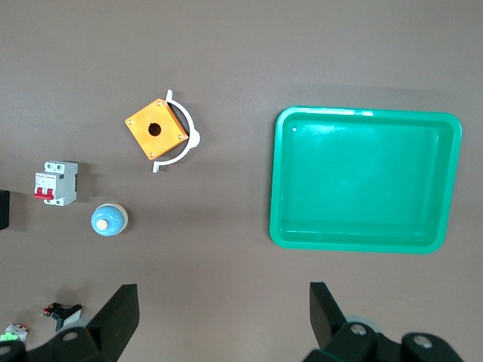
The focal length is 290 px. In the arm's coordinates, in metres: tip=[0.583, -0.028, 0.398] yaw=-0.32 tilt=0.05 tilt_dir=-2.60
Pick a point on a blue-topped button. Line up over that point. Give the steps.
Blue-topped button: at (109, 216)
Spot straight below the gripper: (241, 181)
Gap right in the picture ≈ -0.245 m
Gap up in the picture ≈ -0.058 m
Picture right, in the arm's axes = (cos(yaw), sin(yaw)) = (cos(-0.32), sin(-0.32)) = (0.949, -0.315)
Picture up, in the arm's axes = (-sin(yaw), cos(yaw)) = (0.315, 0.949)
Move = gap right * picture right + gap up * picture up = -0.245 * (0.949, -0.315) + (-0.058) * (0.315, 0.949) = (-0.251, 0.022) m
Goal = tip + move = (0.583, -0.028) + (-0.251, 0.022) = (0.332, -0.006) m
Distance to move = sqrt((-0.251)^2 + 0.022^2) = 0.252 m
Lined up before moving (within 0.02 m)? 0.252 >= 0.02, so no
